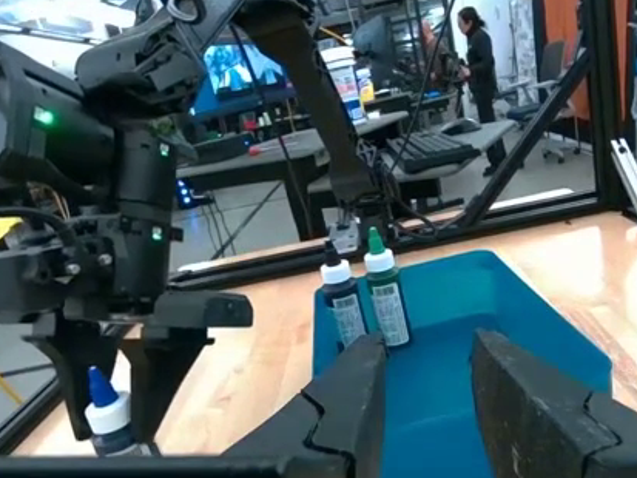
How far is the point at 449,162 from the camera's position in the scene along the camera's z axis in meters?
0.996

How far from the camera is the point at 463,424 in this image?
0.904 feet

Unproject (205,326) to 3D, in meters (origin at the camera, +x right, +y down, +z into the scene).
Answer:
(-0.063, 0.050, 0.291)

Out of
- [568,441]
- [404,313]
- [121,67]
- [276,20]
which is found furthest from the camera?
[276,20]

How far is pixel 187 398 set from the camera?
1.632 feet

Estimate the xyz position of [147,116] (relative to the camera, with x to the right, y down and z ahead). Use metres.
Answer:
(-0.111, -0.080, 0.345)

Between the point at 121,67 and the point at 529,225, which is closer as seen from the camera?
the point at 121,67

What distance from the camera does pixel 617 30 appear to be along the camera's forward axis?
619 mm

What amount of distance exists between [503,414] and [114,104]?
330mm

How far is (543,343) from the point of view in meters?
0.369

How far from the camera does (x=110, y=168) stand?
32.1cm

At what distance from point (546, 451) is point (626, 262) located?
55.7cm

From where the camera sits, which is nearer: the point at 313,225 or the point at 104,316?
the point at 104,316

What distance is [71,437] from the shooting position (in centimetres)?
49.0

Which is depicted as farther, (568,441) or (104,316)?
(104,316)

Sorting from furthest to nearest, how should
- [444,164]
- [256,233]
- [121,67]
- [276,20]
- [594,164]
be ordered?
[256,233] → [444,164] → [594,164] → [276,20] → [121,67]

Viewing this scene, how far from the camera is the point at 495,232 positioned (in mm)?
715

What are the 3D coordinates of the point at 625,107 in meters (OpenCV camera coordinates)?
(0.418, -0.181, 0.639)

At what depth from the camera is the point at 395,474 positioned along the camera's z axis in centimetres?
28.5

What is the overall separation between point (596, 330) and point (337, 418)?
0.432 metres

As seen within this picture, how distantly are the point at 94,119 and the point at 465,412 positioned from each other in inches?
10.96

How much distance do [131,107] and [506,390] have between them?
32.6 cm
